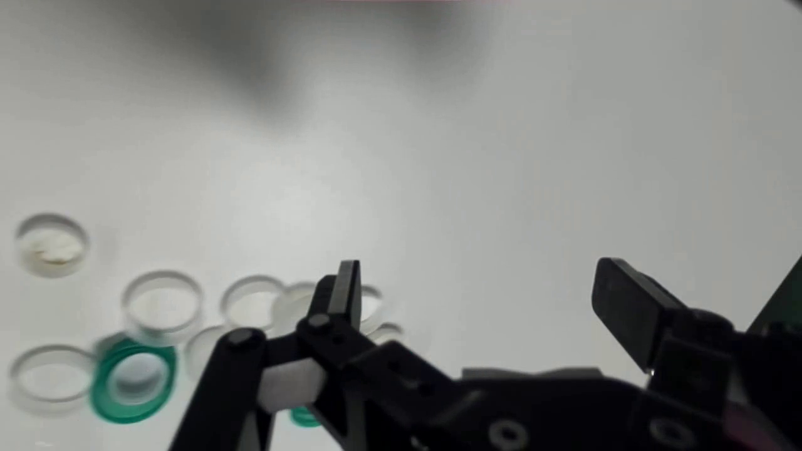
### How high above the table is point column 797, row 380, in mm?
192 mm

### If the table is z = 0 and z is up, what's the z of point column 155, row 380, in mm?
16 mm

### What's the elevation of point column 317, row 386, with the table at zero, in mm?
147 mm

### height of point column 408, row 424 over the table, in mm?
180 mm

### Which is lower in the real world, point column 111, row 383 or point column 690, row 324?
point column 111, row 383

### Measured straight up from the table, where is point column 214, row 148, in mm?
0 mm

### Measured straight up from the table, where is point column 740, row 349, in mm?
181 mm

